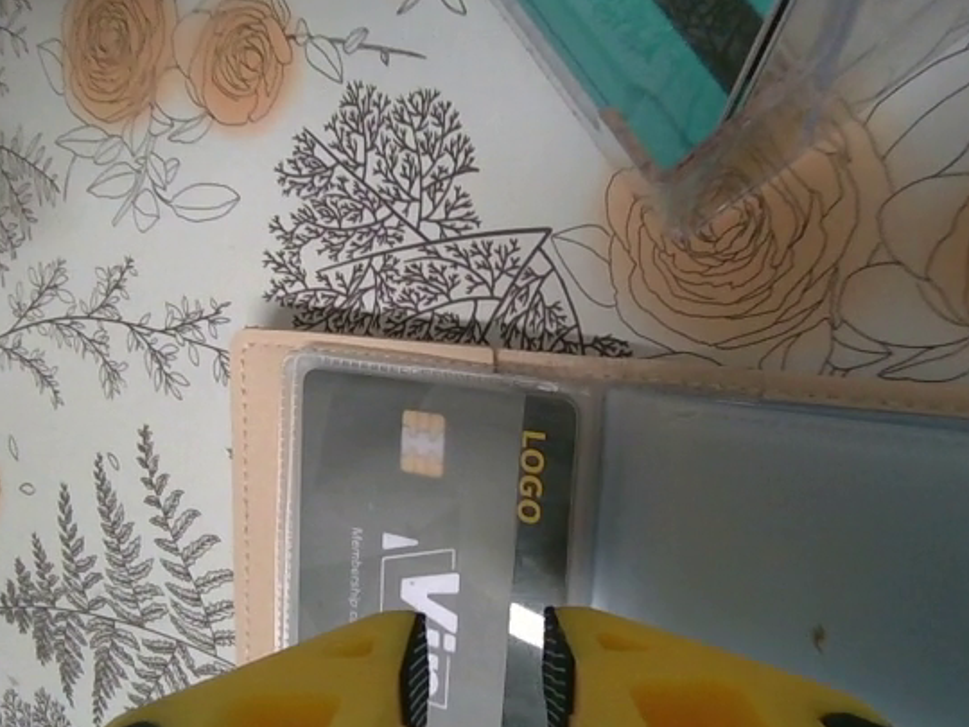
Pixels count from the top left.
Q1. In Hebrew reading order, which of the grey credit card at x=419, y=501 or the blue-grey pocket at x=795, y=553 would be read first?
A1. the blue-grey pocket

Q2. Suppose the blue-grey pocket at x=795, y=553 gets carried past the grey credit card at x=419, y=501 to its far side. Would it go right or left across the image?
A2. left

